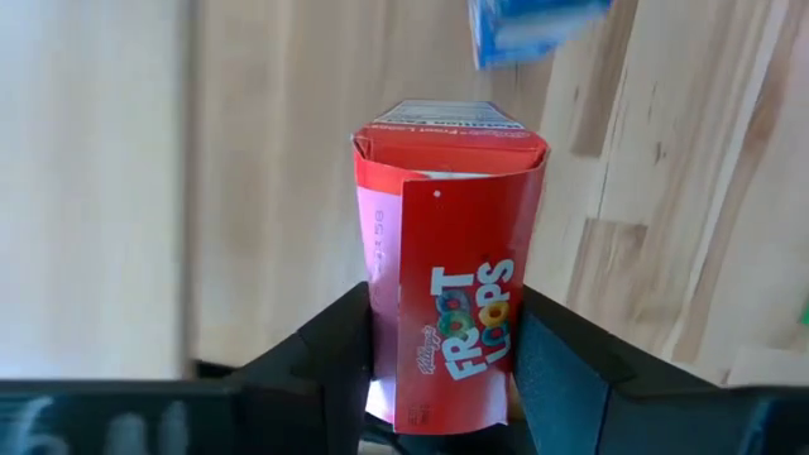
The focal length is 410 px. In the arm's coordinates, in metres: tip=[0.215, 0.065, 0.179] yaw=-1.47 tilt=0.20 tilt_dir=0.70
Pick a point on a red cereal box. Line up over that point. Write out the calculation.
Red cereal box: pixel (450, 273)
Spot straight below the gripper: (445, 302)
Offset right in the picture ≈ 0.002 m
Offset up in the picture ≈ 0.015 m
Picture right, in the arm's axes = (cos(yaw), sin(yaw)) = (cos(-1.47), sin(-1.47)) = (0.101, -0.995)
Picture up, in the arm's axes = (-sin(yaw), cos(yaw)) = (0.995, 0.101)
Move = offset right × picture right + offset up × picture up = 0.002 × (0.101, -0.995) + 0.015 × (0.995, 0.101) = (0.015, 0.000) m
Goal = tip + move = (0.215, 0.065) + (0.015, 0.000) = (0.230, 0.065) m
Length of the move = √(0.015² + 0.000²) = 0.015 m
Already lined up (within 0.02 m)? 0.015 < 0.02, so yes
